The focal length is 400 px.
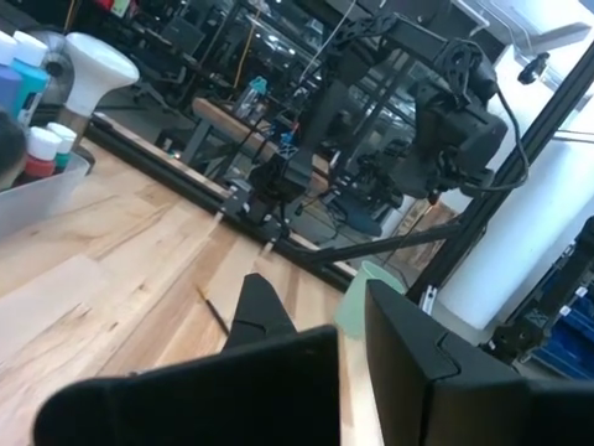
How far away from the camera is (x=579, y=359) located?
395.9 cm

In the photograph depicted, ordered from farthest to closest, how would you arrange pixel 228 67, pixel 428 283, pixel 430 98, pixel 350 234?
pixel 228 67 → pixel 350 234 → pixel 428 283 → pixel 430 98

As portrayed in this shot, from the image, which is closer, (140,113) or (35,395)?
(35,395)

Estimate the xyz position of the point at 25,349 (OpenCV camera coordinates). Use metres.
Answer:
(-0.203, 0.095, 0.318)

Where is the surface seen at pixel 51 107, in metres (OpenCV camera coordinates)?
(-0.319, -0.151, 0.555)

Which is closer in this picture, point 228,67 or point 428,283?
point 428,283

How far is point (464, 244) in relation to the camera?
29.95 inches

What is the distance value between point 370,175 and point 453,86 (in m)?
1.794

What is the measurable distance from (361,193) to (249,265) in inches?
67.34

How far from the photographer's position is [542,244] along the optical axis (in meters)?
3.649

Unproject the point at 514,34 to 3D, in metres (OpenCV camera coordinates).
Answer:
(2.092, -1.821, 3.665)

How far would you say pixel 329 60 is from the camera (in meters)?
0.715

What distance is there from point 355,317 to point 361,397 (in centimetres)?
15.2

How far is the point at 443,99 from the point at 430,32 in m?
0.128

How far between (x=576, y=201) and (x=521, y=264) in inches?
30.21

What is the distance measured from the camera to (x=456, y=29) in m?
3.914

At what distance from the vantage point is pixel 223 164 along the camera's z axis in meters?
2.960

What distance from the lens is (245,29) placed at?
12.272 feet

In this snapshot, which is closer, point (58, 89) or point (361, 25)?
point (58, 89)

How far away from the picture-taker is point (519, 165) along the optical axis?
2.360ft

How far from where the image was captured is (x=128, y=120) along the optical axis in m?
3.510

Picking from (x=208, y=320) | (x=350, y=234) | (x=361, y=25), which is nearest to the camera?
(x=208, y=320)

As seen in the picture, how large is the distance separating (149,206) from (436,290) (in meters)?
0.553
